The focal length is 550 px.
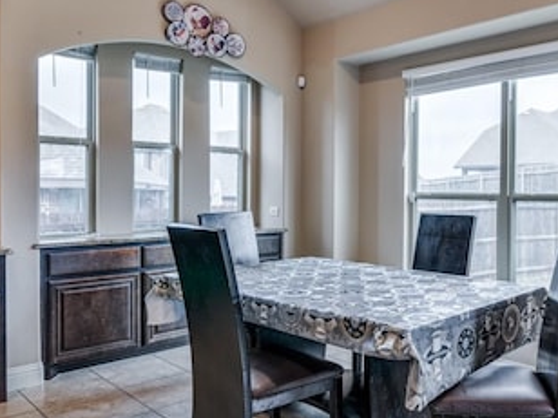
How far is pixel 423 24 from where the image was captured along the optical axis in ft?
13.0

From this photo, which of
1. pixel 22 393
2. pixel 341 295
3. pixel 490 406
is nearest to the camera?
pixel 490 406

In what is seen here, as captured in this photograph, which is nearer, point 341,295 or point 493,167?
point 341,295

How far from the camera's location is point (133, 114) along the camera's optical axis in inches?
183

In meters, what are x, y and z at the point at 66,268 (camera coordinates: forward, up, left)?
(3.93, -0.40, 1.39)

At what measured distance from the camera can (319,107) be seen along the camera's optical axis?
4894mm

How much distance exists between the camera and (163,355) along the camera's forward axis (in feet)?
14.2

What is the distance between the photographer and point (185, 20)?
429 centimetres

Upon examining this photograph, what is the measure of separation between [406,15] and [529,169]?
59.3 inches

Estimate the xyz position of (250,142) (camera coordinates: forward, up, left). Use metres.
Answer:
(5.27, 0.64, 0.24)

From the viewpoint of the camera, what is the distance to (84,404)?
3.42 m

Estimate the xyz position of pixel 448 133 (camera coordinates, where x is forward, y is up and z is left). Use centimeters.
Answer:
(428, 62, -138)

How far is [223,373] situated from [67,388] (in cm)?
183

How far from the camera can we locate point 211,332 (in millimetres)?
2322

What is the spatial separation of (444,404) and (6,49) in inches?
129

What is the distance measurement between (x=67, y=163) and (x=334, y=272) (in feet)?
8.00

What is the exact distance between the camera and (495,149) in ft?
12.9

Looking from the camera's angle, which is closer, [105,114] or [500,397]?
[500,397]

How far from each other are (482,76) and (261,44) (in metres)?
1.93

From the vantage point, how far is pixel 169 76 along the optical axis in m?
4.85

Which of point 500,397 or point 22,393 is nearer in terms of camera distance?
point 500,397

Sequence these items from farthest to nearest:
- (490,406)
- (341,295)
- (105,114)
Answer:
(105,114) → (341,295) → (490,406)

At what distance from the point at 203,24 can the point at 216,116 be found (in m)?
0.93
